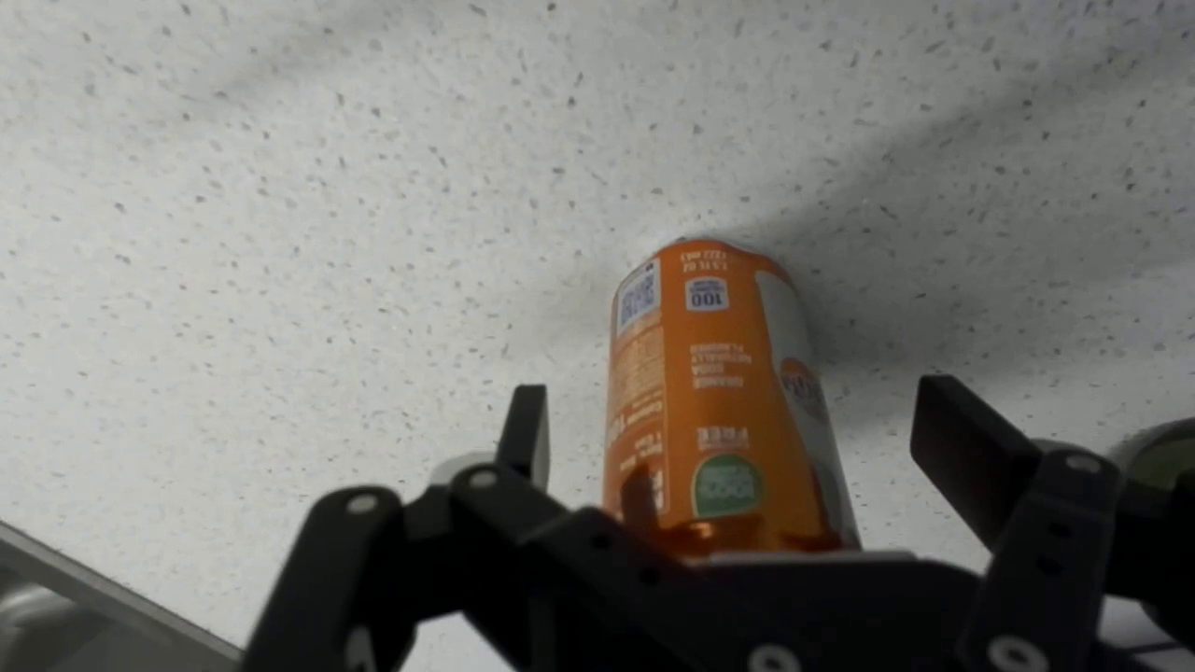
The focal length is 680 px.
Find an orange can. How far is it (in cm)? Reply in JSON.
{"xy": [724, 468], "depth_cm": 13.7}
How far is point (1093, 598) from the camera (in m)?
0.077
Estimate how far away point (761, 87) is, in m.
0.170
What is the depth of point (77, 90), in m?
0.177
